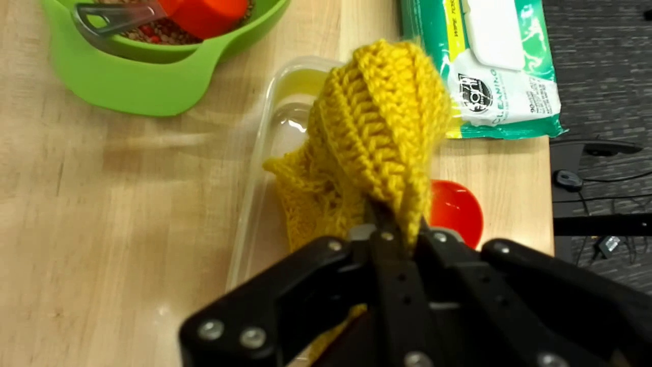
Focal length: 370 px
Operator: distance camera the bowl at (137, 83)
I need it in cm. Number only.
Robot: 22.0
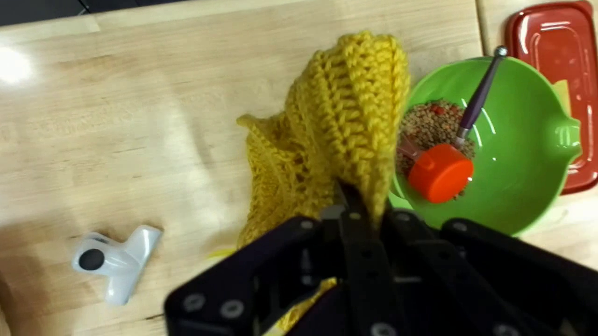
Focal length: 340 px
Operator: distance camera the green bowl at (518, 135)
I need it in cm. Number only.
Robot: 39.0
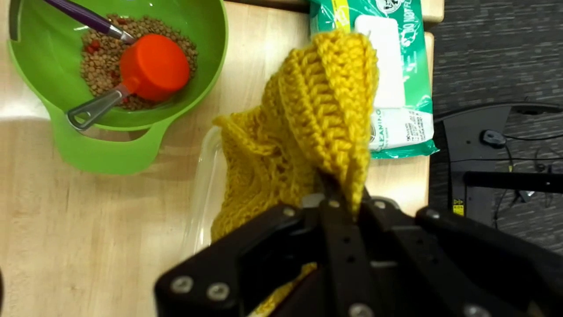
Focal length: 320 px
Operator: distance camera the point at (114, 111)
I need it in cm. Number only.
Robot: 32.6
